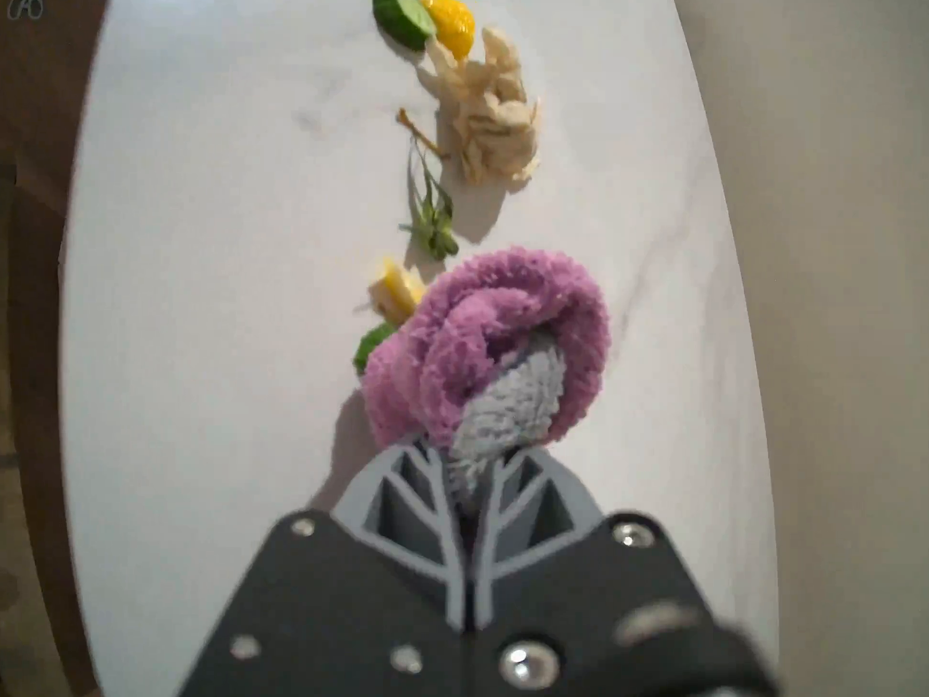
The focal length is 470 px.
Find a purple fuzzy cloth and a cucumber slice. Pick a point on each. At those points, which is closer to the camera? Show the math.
Purple fuzzy cloth: at (476, 318), depth ≈ 10.0 cm
Cucumber slice: at (403, 17), depth ≈ 17.2 cm
Comparison: 10.0 < 17.2
Closer to the camera: purple fuzzy cloth
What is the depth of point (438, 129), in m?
0.189
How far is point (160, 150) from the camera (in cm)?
10.4
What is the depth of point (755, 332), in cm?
85.4
